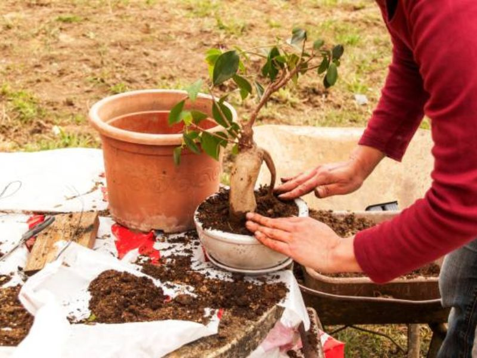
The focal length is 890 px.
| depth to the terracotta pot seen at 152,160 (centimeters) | 172.5 |
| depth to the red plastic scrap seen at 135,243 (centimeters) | 177.6 |
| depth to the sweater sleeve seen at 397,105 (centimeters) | 178.1 |
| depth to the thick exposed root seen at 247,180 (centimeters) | 164.6 |
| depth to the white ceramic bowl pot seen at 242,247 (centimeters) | 162.0 |
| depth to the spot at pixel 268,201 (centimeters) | 173.1 |
